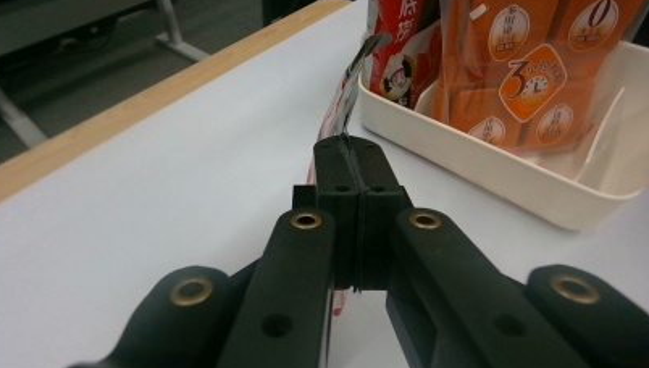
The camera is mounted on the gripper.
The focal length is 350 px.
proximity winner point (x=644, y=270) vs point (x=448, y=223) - point (x=448, y=223)
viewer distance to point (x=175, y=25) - 161.9cm
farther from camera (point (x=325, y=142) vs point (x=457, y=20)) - point (x=457, y=20)
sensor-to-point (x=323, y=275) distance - 6.3cm
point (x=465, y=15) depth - 23.3cm
